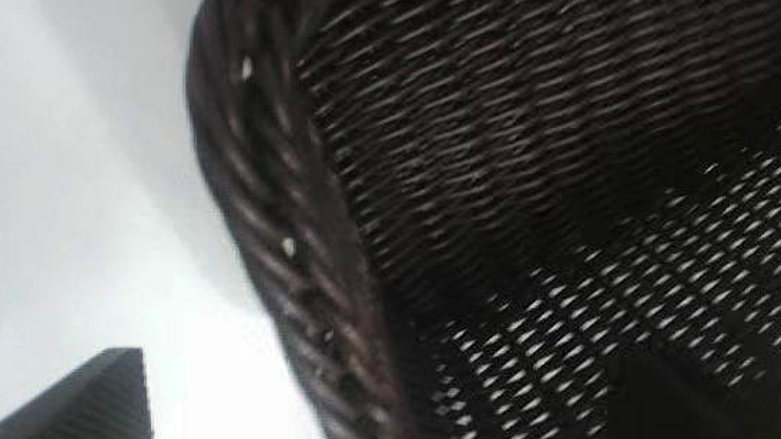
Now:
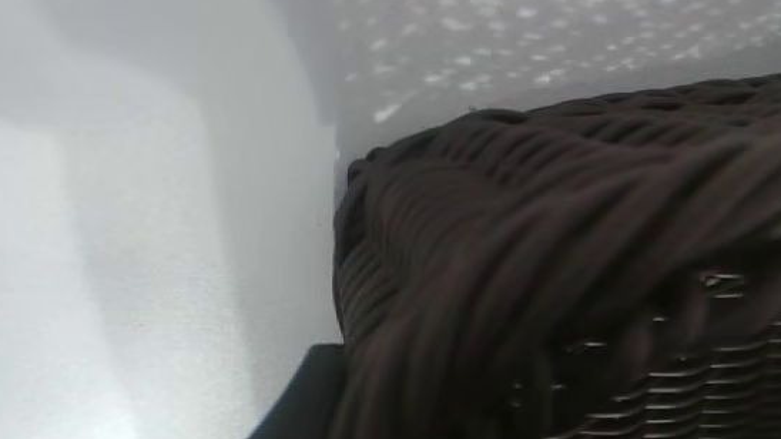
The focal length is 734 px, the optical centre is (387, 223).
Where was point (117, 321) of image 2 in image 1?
[101, 177]
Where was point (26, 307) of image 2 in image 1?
[29, 176]
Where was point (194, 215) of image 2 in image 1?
[137, 82]
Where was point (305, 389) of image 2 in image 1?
on the gripper
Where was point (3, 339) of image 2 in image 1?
[19, 205]
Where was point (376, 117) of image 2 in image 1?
out of view
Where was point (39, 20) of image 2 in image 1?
out of view
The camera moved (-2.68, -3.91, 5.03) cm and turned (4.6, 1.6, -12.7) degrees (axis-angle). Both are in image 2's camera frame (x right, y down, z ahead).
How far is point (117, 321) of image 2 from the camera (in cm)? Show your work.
Match in image 1: (101, 177)
Lens distortion: small
Corrected for the turn = (101, 177) rotated by (-4.6, -1.6, 12.7) degrees = (90, 171)
Shift in y = 171 - 321 = -150 px
Pixels from centre = 171 - 223 = -52 px
Depth = (focal length * move down - pixels from centre * move ahead) / shift = (734 * (-3.91) - (-52) * 5.03) / (-150) = (-2869.94 - (-261.56)) / (-150) = -2608.38 / (-150) = 17.4 cm
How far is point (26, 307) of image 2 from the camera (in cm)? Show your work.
Match in image 1: (29, 176)
Lens distortion: small
Corrected for the turn = (29, 176) rotated by (-4.6, -1.6, 12.7) degrees = (19, 154)
Shift in y = 154 - 307 = -153 px
Pixels from centre = 154 - 223 = -69 px
Depth = (focal length * move down - pixels from centre * move ahead) / shift = (734 * (-3.91) - (-69) * 5.03) / (-153) = (-2869.94 - (-347.07)) / (-153) = -2522.87 / (-153) = 16.5 cm
